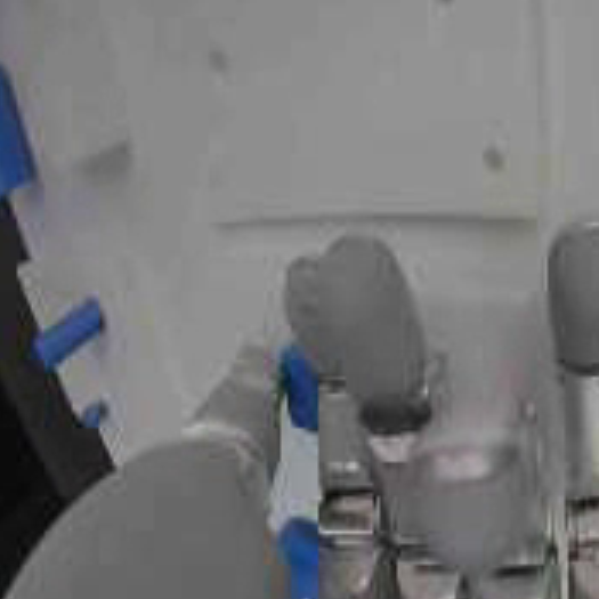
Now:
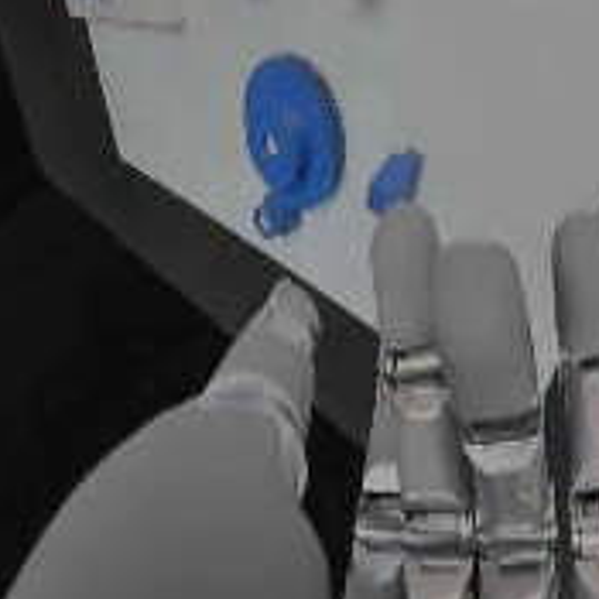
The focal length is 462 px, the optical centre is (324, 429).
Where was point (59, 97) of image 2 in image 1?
[70, 457]
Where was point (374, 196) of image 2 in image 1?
out of view
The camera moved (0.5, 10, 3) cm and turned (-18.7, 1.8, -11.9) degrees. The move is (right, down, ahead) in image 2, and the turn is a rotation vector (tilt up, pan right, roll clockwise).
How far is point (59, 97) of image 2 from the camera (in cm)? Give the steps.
In image 1: (70, 457)
Lens distortion: too large to triangulate
Estimated depth ~ 38.7 cm
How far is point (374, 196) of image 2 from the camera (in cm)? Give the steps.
In image 1: out of view, so can't triangulate
Estimated depth ~ 16.2 cm
